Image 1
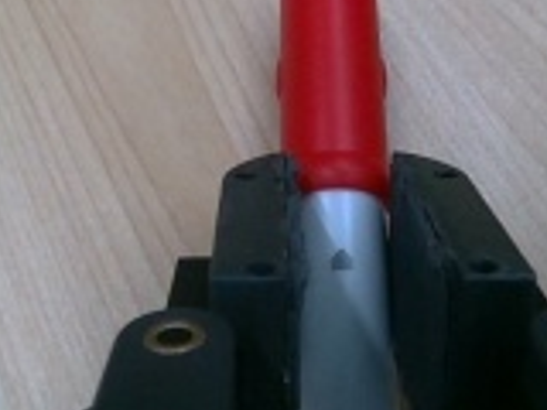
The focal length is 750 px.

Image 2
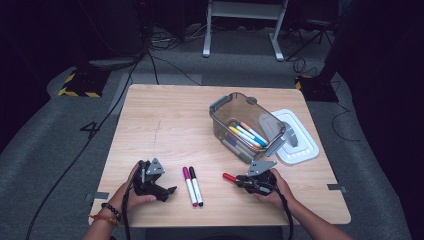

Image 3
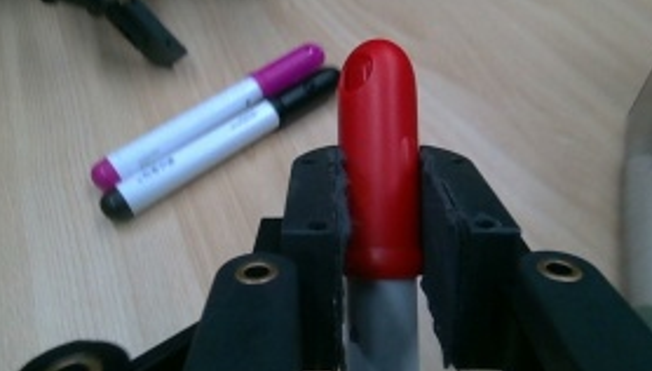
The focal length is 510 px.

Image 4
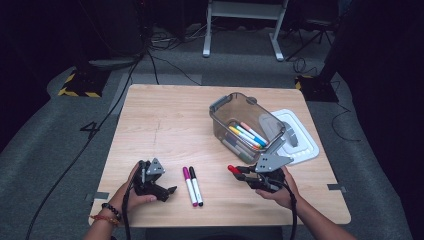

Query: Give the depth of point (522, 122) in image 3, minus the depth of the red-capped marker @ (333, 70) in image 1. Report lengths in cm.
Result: 17.3 cm
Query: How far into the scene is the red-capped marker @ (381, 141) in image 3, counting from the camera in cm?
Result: approximately 11.1 cm
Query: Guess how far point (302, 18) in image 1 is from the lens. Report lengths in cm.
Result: approximately 10.4 cm
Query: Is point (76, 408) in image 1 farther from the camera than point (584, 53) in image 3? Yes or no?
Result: no
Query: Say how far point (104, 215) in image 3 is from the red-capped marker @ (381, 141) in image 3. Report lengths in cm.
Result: approximately 15.3 cm
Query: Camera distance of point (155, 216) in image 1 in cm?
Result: approximately 11.9 cm
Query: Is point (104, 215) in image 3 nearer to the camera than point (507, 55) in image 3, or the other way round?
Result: point (104, 215) in image 3
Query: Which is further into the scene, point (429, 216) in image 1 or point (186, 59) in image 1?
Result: point (186, 59) in image 1
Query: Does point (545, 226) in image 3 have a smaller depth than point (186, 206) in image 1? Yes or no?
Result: no
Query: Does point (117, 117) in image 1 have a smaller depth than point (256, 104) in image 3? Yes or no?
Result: yes
